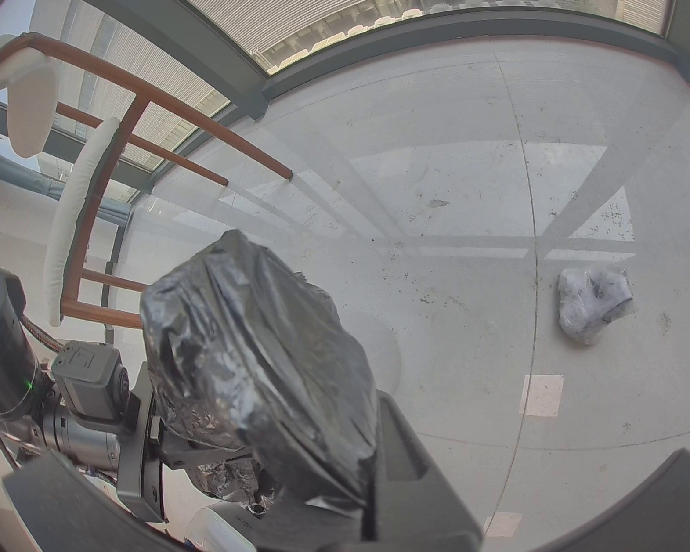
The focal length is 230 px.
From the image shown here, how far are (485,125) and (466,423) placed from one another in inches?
21.15

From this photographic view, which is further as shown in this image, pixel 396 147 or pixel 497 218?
pixel 396 147

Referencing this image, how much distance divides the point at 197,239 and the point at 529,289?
39.41 inches

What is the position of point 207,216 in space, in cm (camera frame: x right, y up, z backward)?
(-51.7, 22.1, -77.7)

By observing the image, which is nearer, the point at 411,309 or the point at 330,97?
the point at 411,309

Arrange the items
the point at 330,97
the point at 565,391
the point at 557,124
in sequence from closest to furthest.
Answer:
the point at 565,391
the point at 557,124
the point at 330,97

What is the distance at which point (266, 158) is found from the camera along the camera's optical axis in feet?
1.624

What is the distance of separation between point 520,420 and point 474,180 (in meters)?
0.405

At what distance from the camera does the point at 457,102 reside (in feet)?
1.225

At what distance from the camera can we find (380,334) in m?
0.383

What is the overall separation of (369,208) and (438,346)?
0.935 feet

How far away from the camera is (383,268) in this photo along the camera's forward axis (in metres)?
0.401

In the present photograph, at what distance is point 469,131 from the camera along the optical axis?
35.3cm

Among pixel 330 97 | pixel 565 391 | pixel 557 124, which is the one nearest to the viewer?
pixel 565 391

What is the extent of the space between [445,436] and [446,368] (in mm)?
118

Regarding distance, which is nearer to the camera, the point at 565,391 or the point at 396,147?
the point at 565,391

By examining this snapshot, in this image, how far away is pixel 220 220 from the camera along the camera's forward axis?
718 mm

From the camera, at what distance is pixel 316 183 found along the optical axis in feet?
1.708

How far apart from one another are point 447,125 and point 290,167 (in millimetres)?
406

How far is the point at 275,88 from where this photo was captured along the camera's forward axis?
673mm

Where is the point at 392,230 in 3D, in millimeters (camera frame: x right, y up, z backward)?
(85, 83, -404)

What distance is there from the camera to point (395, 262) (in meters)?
0.391

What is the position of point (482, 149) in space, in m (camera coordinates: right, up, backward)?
(0.248, 0.234, -0.337)
